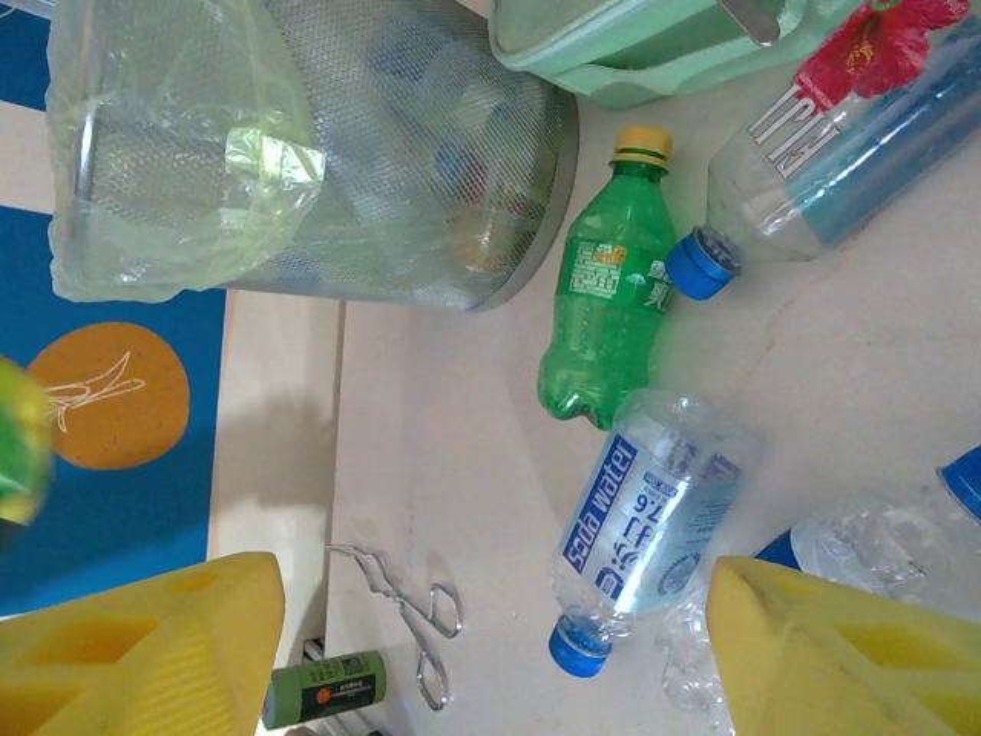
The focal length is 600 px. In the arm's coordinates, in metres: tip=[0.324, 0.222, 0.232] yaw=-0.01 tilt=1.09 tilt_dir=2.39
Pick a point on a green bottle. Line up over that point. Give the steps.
Green bottle: pixel (610, 295)
Spot straight below the gripper: (944, 527)
Offset right in the image ≈ -0.127 m
Offset up in the image ≈ 0.108 m
Image right, in the arm's axes = (cos(yaw), sin(yaw)) = (cos(-0.01), sin(-0.01)) = (1.000, -0.010)
Image up, in the arm's axes = (-sin(yaw), cos(yaw)) = (0.010, 1.000)
Move = offset right × image right + offset up × image up = -0.127 × (1.000, -0.010) + 0.108 × (0.010, 1.000) = (-0.126, 0.109) m
New position = tip + move = (0.324, 0.222) + (-0.126, 0.109) = (0.198, 0.331) m
Length of the move = √((-0.126)² + 0.109²) = 0.167 m
Lined up to begin with (within 0.02 m)? 0.167 ≥ 0.02, so no
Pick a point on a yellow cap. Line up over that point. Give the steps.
Yellow cap: pixel (641, 144)
Spot straight below the gripper: (944, 527)
Offset right in the image ≈ -0.111 m
Offset up in the image ≈ 0.187 m
Image right, in the arm's axes = (cos(yaw), sin(yaw)) = (cos(-0.01), sin(-0.01)) = (1.000, -0.010)
Image up, in the arm's axes = (-sin(yaw), cos(yaw)) = (0.010, 1.000)
Move = offset right × image right + offset up × image up = -0.111 × (1.000, -0.010) + 0.187 × (0.010, 1.000) = (-0.109, 0.188) m
New position = tip + move = (0.324, 0.222) + (-0.109, 0.188) = (0.215, 0.410) m
Length of the move = √((-0.109)² + 0.188²) = 0.217 m
Lined up to begin with (within 0.02 m)? 0.217 ≥ 0.02, so no
